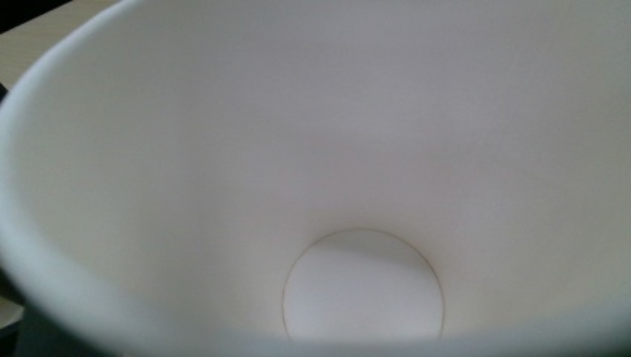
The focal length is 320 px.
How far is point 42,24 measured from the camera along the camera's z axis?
430mm

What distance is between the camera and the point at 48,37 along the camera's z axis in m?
0.39
